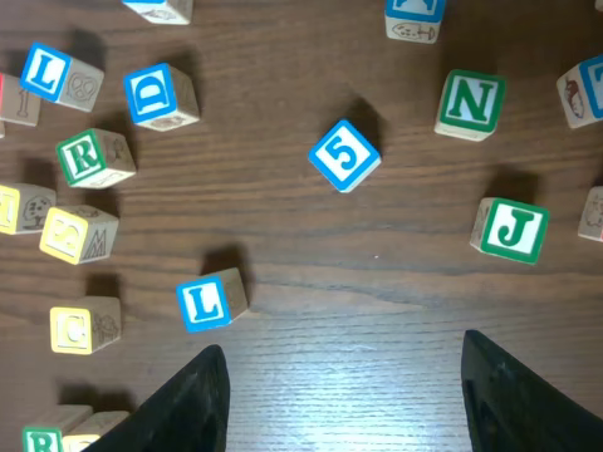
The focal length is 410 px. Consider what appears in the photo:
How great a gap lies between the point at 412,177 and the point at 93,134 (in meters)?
0.199

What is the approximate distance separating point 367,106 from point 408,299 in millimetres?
123

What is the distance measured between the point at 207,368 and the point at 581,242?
23.2 cm

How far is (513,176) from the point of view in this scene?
0.761ft

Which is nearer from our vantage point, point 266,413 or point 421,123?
point 421,123

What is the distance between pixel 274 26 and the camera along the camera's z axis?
0.260m

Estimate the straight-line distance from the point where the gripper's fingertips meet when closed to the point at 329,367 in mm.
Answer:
183

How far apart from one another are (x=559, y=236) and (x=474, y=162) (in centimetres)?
6.6

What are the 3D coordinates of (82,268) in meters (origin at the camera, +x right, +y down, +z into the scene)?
(-0.158, 0.030, 0.306)

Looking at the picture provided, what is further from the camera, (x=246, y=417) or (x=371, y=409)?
(x=246, y=417)

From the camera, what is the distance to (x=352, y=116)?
0.828 feet

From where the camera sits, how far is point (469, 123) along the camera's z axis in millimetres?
208

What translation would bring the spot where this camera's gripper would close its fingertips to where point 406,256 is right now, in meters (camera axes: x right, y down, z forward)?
(0.059, -0.015, 0.156)

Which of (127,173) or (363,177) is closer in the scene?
(363,177)

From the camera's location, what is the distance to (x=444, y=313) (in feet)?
0.811

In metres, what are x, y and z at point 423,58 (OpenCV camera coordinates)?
(0.074, -0.101, 0.240)

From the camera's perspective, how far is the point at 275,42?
0.261 m

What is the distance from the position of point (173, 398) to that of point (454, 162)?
0.215 m

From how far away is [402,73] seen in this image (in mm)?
243

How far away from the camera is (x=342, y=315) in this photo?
0.862 feet

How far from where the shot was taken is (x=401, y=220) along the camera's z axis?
0.819 feet

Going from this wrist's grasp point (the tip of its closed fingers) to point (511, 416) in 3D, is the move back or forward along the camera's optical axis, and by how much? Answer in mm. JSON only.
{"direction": "back", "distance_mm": 28}

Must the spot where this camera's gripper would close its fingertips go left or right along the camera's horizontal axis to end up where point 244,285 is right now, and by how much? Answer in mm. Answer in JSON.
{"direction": "left", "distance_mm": 45}

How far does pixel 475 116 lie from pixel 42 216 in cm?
29.1

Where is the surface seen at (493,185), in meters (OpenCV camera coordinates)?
(0.115, -0.024, 0.235)
